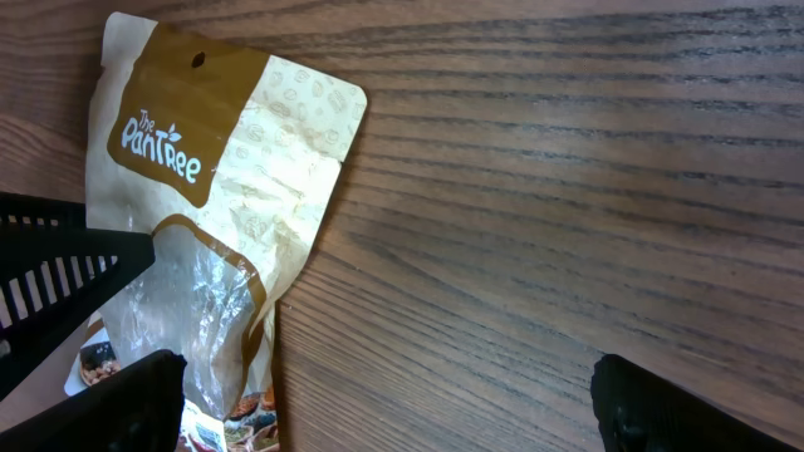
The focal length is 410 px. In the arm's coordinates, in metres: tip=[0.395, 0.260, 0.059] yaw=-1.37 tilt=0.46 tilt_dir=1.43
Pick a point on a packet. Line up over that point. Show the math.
Packet: at (224, 124)
Where the gripper would land: (472, 274)
Gap right in the image: about -0.093 m
Gap up in the image: about 0.053 m
Image right, in the arm's axes = (cos(yaw), sin(yaw)) = (cos(-1.37), sin(-1.37)) = (0.199, -0.980)
Image up, in the arm's axes = (-sin(yaw), cos(yaw)) = (0.980, 0.199)
Move = gap right * image right + gap up * image up = -0.093 * (0.199, -0.980) + 0.053 * (0.980, 0.199) = (0.033, 0.102) m
New position = tip + move = (0.395, 0.260) + (0.033, 0.102) = (0.428, 0.362) m
Distance to move = sqrt(0.033^2 + 0.102^2) = 0.107 m
Lined up before the move (within 0.02 m)? 0.107 >= 0.02, so no
